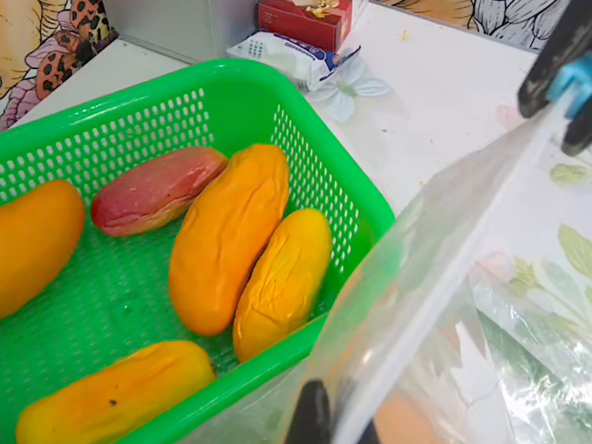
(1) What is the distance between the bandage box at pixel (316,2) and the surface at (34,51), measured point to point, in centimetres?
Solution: About 31.9 cm.
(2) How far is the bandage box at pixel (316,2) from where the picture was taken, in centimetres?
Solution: 63.3 cm or so.
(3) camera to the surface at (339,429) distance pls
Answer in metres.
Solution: The camera is 0.088 m from the surface at (339,429).
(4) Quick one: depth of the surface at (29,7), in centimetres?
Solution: The depth is 54.9 cm.
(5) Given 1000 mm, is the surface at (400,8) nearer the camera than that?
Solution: Yes
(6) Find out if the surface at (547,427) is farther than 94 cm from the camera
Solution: No
